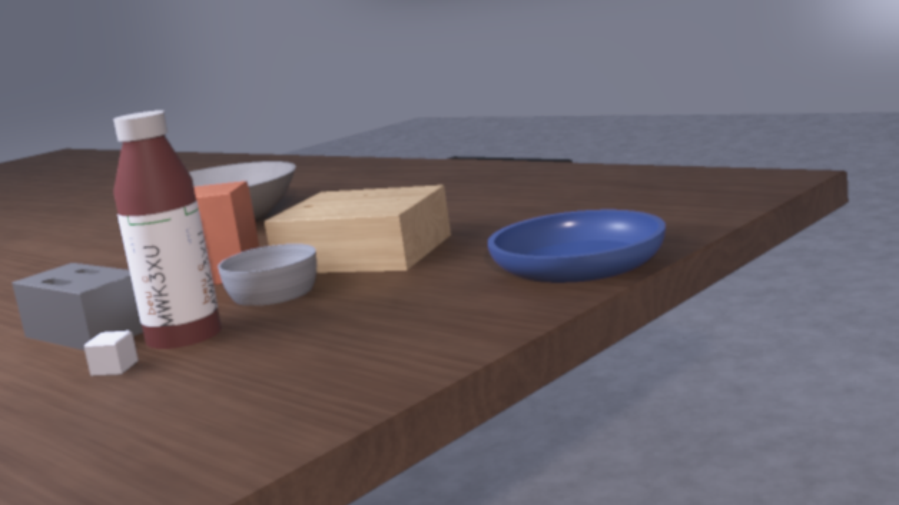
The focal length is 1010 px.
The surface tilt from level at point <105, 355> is 90°.
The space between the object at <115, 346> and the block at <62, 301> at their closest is 0.031 m.
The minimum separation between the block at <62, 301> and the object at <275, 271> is 0.054 m.
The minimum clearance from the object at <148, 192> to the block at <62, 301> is 0.012 m.
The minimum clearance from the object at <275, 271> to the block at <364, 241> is 0.012 m.
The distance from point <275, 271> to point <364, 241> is 0.080 m.
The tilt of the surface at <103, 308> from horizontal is 90°.
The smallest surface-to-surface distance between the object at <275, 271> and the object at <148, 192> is 0.027 m.
